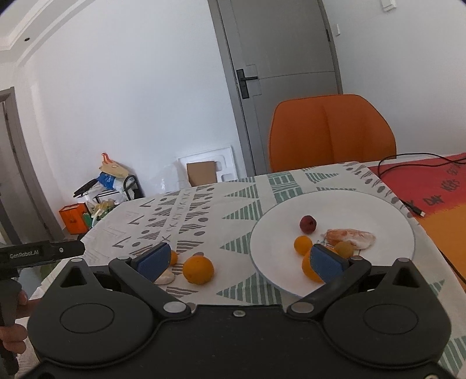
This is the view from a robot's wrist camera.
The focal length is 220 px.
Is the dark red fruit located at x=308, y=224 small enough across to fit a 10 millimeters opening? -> no
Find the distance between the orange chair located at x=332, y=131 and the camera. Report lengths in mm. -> 709 millimeters or so.
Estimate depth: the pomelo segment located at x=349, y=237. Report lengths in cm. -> Maybe 23.8 centimeters.
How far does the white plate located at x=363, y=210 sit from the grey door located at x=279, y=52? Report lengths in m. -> Estimated: 1.514 meters.
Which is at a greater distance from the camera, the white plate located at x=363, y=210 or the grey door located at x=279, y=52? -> The farther one is the grey door.
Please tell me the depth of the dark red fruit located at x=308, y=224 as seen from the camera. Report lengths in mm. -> Maybe 285 millimeters.
